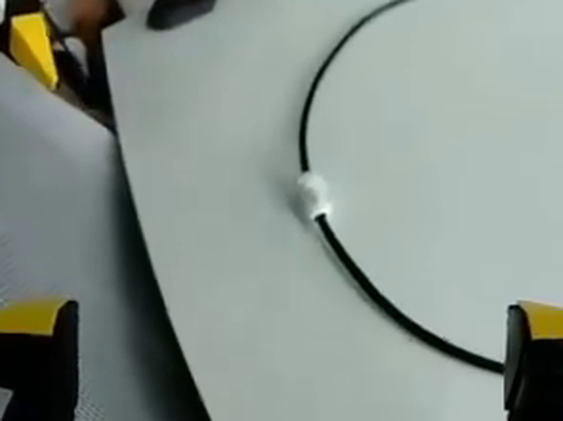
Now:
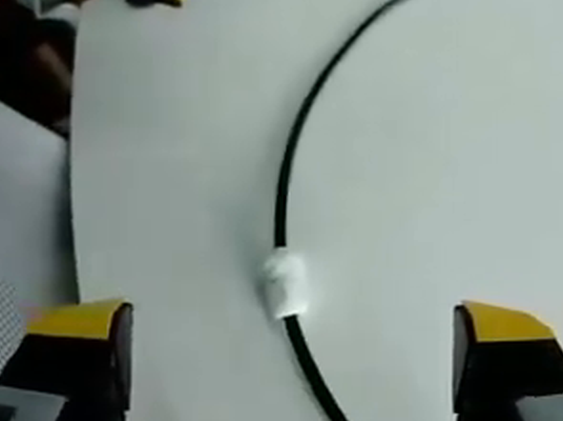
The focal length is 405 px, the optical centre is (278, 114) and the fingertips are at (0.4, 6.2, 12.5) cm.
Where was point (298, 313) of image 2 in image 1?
[325, 212]
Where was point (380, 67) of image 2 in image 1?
[366, 59]
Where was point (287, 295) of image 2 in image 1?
[316, 200]
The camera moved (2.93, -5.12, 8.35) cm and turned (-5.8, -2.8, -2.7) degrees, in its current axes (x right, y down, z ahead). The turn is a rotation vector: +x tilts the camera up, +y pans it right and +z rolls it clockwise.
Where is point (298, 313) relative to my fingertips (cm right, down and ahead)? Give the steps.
Match in image 1: (325, 212)
Lens distortion: too large to triangulate
Estimated depth ≈ 16.2 cm
Right of the camera ≈ 0.9 cm
Down from the camera ≈ 8.8 cm
Offset = (right, down, depth) - fingertips = (0.9, 8.8, 16.2) - (0.4, 6.2, 12.5) = (0.5, 2.6, 3.7) cm
Between the fingers? no
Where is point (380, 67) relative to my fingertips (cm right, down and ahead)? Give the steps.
Match in image 1: (366, 59)
Lens distortion: small
Corrected for the turn = (366, 59) rotated by (5.8, 2.8, 2.7) degrees = (392, 20)
Shift in y = 20 - 67 = -47 px
Pixels from centre = 20 - 114 = -94 px
Depth = (focal length · move down - pixels from centre · move ahead) / shift = (405 · (-5.12) - (-94) · 8.35) / (-47) = (-2073.6 - (-784.9)) / (-47) = -1288.7 / (-47) = 27.4 cm
Right of the camera ≈ 7.2 cm
Down from the camera ≈ -3.2 cm
Offset = (right, down, depth) - fingertips = (7.2, -3.2, 27.4) - (0.4, 6.2, 12.5) = (6.8, -9.4, 14.9) cm
Between the fingers? no
